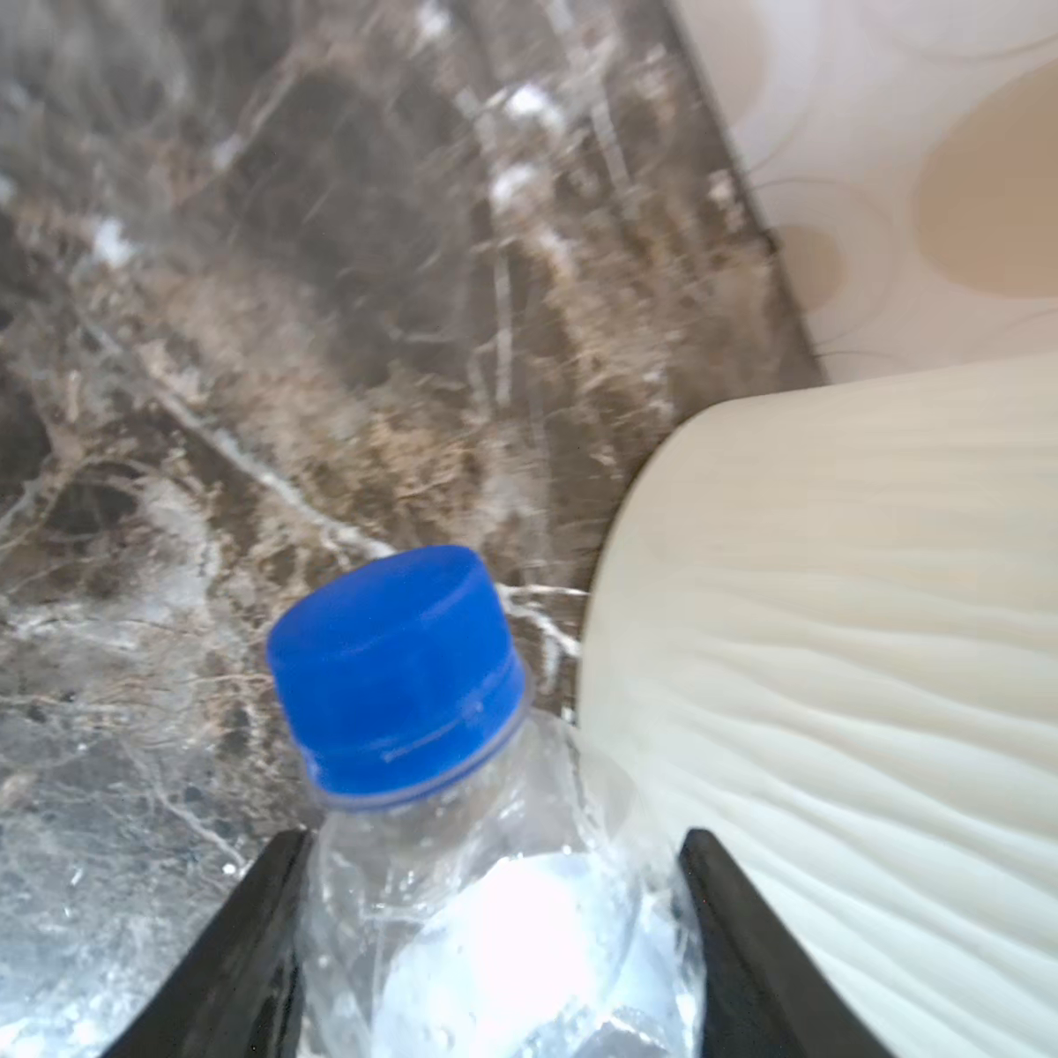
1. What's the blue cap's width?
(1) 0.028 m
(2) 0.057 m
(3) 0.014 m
(1)
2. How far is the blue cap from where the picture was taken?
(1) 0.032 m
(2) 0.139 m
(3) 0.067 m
(3)
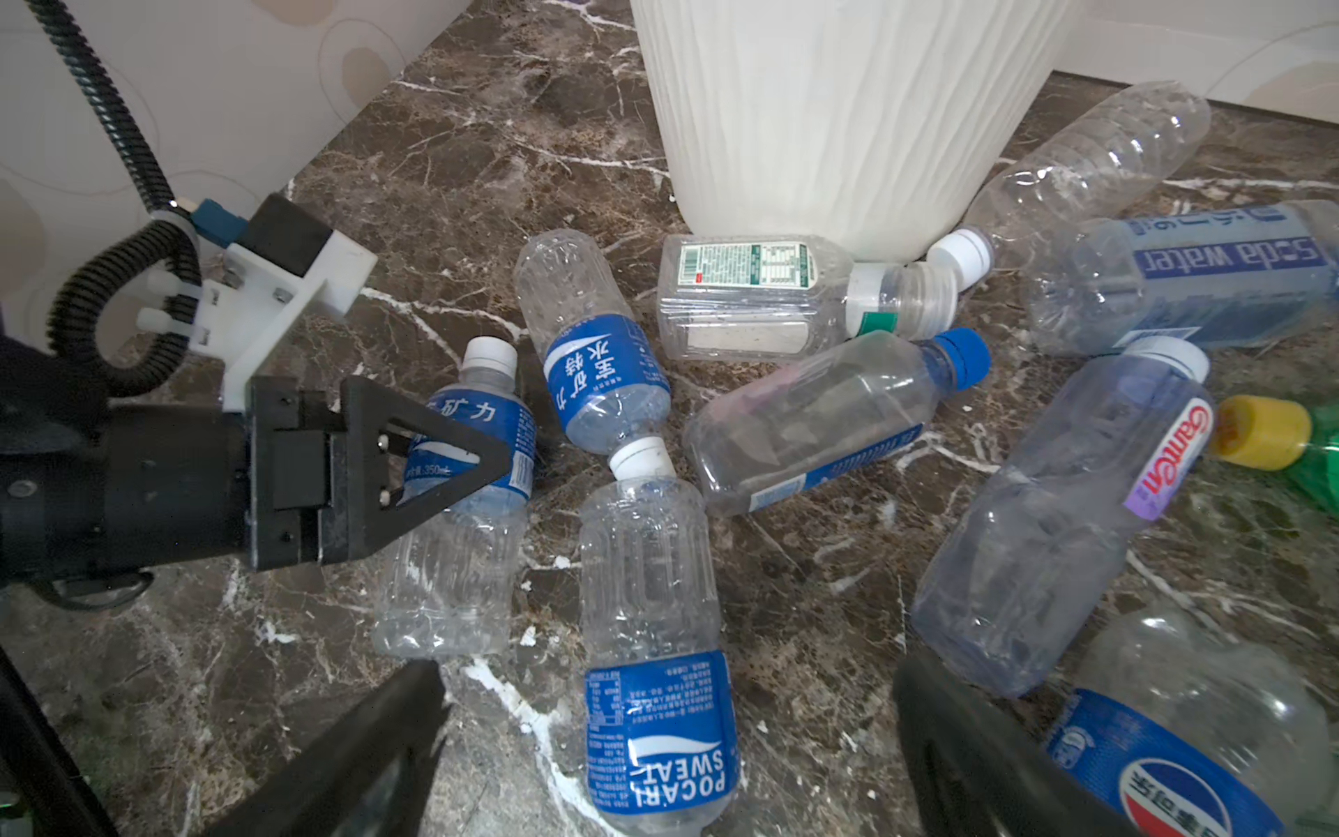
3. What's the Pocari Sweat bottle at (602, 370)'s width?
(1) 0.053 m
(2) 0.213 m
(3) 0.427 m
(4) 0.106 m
(1)
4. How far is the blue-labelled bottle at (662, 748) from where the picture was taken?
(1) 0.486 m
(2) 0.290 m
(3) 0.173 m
(3)
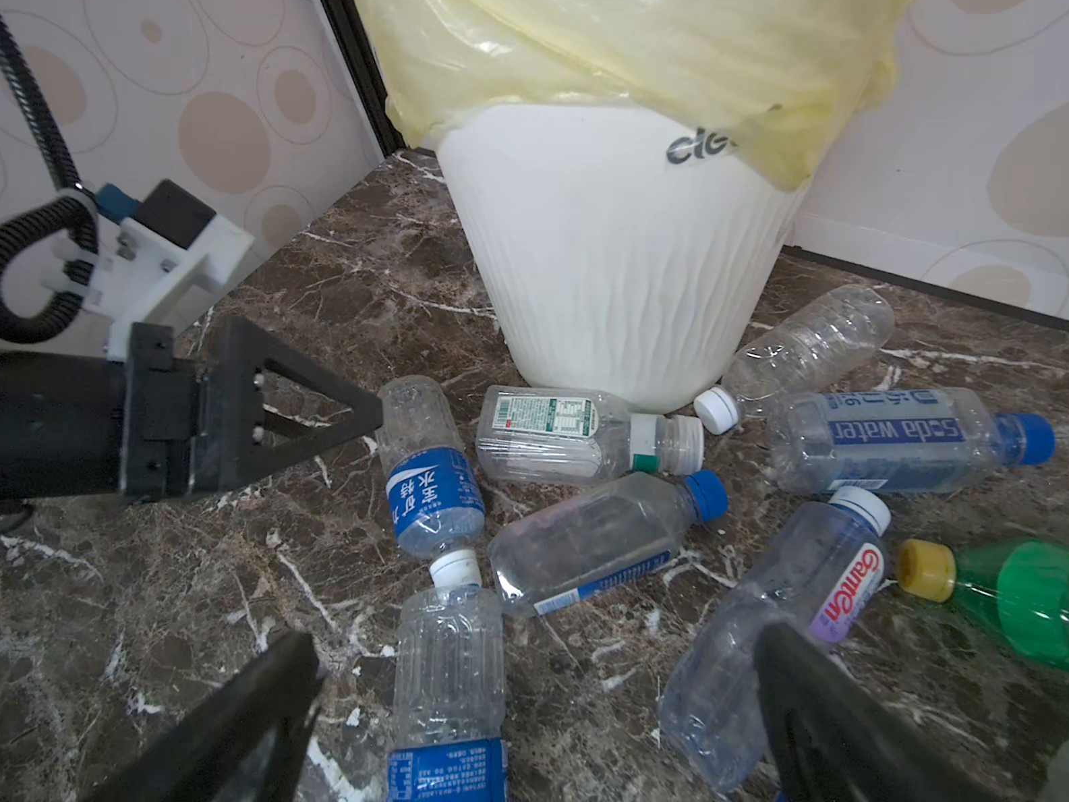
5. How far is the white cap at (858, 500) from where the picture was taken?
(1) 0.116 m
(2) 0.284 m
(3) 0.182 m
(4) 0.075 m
(2)
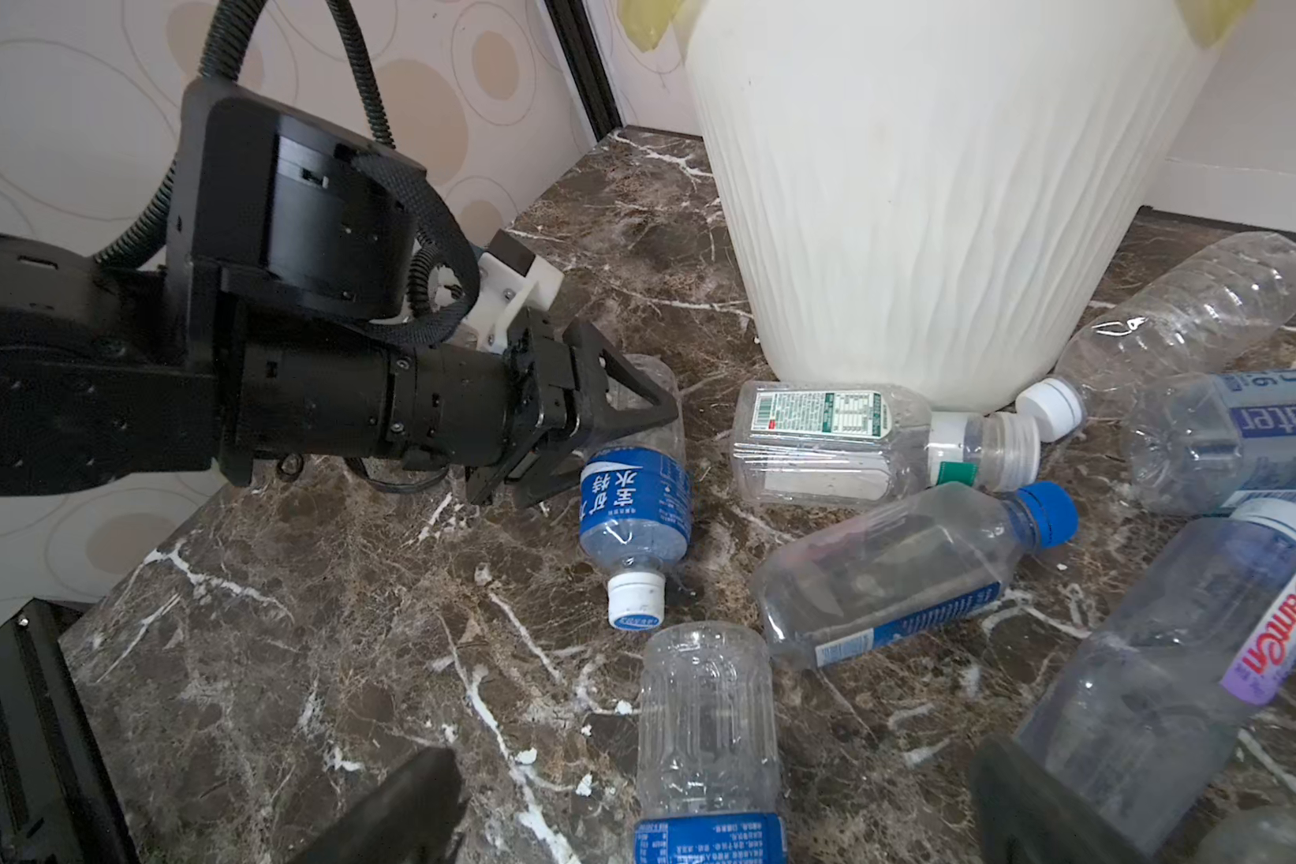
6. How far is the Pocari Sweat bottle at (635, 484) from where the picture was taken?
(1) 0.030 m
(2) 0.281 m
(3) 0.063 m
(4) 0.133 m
(2)
